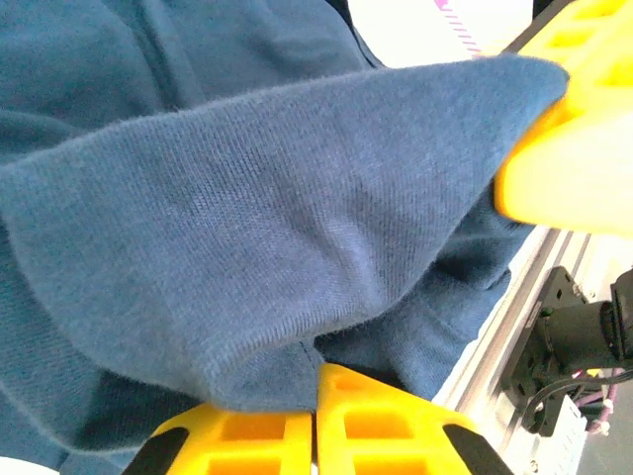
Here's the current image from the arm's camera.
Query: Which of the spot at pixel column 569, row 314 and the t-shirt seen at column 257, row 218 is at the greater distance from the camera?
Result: the spot at pixel column 569, row 314
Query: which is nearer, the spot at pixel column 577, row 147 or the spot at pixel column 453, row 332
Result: the spot at pixel column 577, row 147
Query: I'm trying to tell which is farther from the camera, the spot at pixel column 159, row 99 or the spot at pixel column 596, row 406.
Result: the spot at pixel column 596, row 406
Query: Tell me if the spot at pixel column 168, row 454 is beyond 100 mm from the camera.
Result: no
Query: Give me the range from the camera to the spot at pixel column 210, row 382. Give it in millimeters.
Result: roughly 56 mm
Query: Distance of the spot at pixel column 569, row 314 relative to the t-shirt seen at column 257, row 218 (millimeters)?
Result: roughly 423 mm
